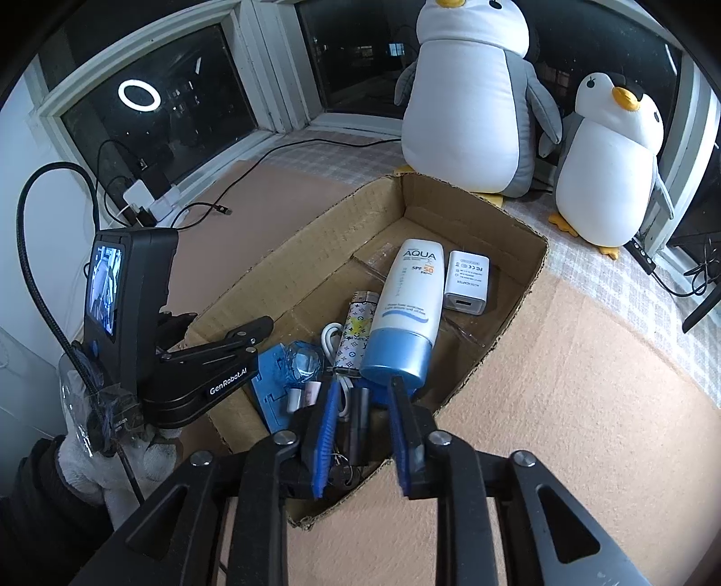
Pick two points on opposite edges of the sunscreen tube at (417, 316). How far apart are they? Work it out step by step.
Actual size ≈ 4.6 cm
Edges: (377, 305), (439, 322)
Apparent size = √((439 - 377)² + (322 - 305)²) = 64 px
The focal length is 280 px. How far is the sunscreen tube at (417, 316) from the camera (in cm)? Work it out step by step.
Distance from the camera = focal length × actual size / apparent size = 280 × 4.6 / 64 = 20.1 cm
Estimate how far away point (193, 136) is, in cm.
41.0
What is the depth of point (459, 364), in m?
0.204
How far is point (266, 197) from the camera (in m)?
0.379
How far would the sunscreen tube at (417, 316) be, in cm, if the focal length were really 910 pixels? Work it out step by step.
Distance from the camera = focal length × actual size / apparent size = 910 × 4.6 / 64 = 65.4 cm
